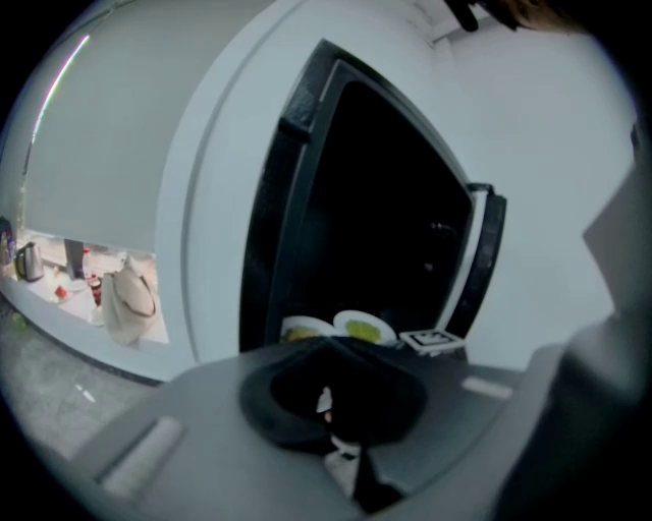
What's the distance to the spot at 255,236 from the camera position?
9.0 cm
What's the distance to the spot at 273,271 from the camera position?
10.0 cm
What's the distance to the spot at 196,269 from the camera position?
37.7 cm
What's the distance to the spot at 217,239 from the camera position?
38.4 cm
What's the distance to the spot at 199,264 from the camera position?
37.7 cm
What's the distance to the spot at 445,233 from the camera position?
26.4 cm
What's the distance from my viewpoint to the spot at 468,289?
23.4 cm
